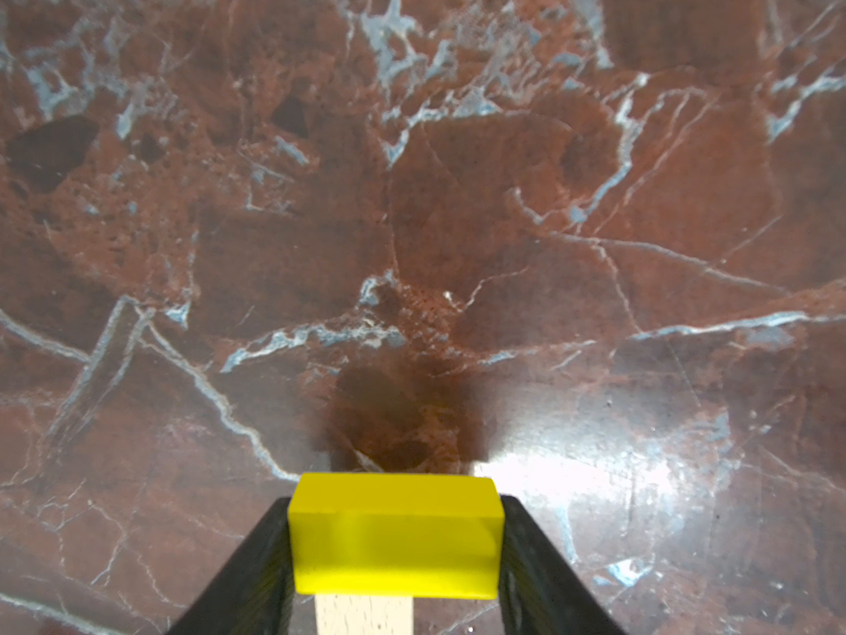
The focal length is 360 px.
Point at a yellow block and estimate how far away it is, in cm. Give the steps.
Pixel: (404, 535)
Endpoints: (290, 532), (501, 538)
Apparent size = sqrt((501 - 290)**2 + (538 - 532)**2) = 211 px
Real size ~ 5.0 cm
Distance from the camera = focal length * real size / apparent size = 360 * 5.0 / 211 = 8.5 cm
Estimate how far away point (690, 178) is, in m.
0.088
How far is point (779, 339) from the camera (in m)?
0.095
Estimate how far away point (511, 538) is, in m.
0.080
